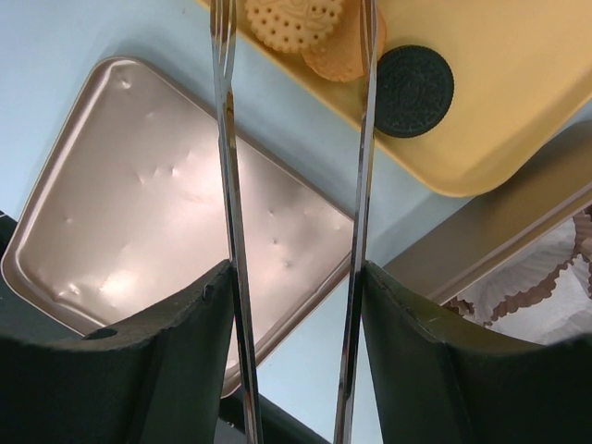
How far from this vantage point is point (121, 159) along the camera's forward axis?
8.45 inches

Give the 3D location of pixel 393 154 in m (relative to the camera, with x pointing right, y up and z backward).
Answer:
(0.052, 0.039, -0.200)

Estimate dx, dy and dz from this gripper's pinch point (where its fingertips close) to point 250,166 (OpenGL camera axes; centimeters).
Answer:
(-2.8, 5.1, -6.5)

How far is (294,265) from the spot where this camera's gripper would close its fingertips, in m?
0.090

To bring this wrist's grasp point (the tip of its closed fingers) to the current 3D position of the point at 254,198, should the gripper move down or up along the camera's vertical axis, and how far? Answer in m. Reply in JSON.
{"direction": "up", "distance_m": 0.033}

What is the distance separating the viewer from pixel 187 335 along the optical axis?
85mm

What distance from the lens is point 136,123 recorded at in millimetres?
206

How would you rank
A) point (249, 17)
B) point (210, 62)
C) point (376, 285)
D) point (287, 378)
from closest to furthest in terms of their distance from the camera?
point (376, 285) < point (249, 17) < point (210, 62) < point (287, 378)

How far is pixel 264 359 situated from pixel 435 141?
0.611 feet

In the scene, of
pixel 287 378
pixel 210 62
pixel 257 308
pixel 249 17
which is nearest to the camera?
pixel 249 17

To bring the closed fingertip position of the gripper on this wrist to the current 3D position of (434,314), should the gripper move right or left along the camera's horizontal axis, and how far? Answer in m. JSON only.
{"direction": "right", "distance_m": 0.034}

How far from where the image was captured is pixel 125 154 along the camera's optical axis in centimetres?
21.4

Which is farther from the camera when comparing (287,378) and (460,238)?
(287,378)

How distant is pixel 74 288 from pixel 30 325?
1.95 inches

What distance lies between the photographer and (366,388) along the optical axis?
284 millimetres

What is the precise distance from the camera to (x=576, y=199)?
16.4cm

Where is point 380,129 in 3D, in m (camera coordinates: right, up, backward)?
(0.043, 0.051, -0.192)

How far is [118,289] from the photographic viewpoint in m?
0.251

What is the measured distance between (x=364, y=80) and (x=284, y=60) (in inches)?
1.70

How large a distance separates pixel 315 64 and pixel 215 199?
0.098 metres

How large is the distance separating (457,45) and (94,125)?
0.671ft

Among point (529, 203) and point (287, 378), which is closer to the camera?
point (529, 203)

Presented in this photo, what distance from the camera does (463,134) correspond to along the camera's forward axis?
203mm

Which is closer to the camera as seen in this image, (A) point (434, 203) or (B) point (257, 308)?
(A) point (434, 203)

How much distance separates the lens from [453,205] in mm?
222

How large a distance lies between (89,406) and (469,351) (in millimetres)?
57

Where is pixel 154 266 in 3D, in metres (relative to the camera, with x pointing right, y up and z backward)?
(-0.098, -0.029, -0.243)
